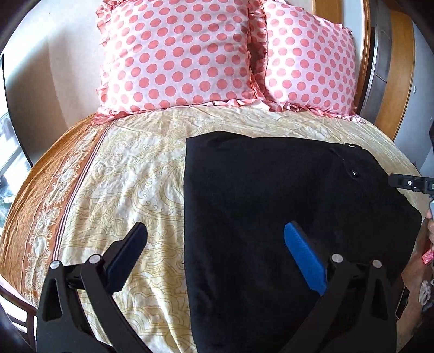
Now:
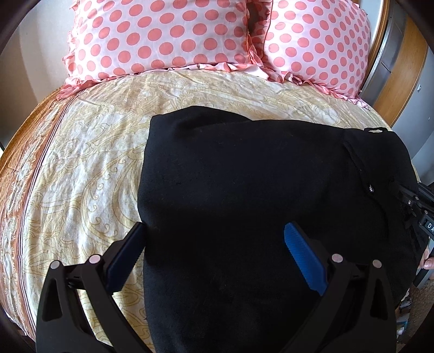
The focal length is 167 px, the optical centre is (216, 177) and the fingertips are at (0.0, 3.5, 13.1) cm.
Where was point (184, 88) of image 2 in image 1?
[205, 121]
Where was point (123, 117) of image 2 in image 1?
[161, 140]
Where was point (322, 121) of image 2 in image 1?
[314, 138]
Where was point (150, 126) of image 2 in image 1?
[186, 144]
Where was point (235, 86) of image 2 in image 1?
[244, 118]
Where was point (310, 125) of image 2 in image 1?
[302, 140]
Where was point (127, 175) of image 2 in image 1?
[170, 176]
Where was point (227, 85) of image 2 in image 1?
[237, 117]
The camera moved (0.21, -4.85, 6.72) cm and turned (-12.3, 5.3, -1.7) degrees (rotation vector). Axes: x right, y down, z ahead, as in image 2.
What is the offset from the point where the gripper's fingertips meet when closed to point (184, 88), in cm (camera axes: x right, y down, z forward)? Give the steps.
Match in image 1: (205, 121)
Lens distortion: too large to triangulate
Depth by eye ≈ 24.1 cm
Right of the camera ≈ -5.2 cm
Down from the camera ≈ -14.5 cm
Offset = (right, down, depth) - fingertips = (-5.2, -14.5, 24.1) - (0.0, 3.5, 13.1) = (-5.2, -18.0, 11.0) cm
Between the fingers? no
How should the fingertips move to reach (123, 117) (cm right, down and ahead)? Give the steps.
Match in image 1: (161, 140)
Lens distortion: too large to triangulate
Depth by eye ≈ 18.8 cm
Right of the camera ≈ -12.4 cm
Down from the camera ≈ -8.1 cm
Offset = (right, down, depth) - fingertips = (-12.4, -8.1, 18.8) - (0.0, 3.5, 13.1) = (-12.4, -11.6, 5.7) cm
Between the fingers? no
